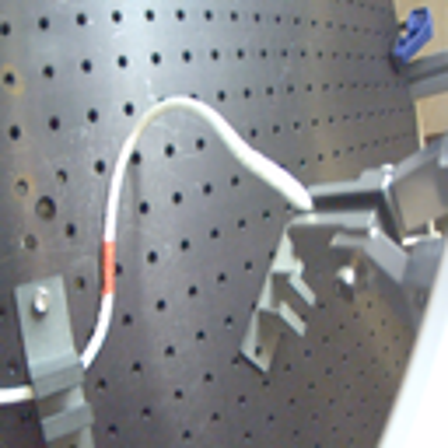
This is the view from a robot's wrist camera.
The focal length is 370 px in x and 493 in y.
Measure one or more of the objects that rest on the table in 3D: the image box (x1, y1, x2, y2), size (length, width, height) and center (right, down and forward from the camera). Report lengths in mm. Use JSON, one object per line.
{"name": "gray cable clip bracket", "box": [242, 231, 315, 374], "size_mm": [81, 34, 30], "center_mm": [47, 48, 279]}

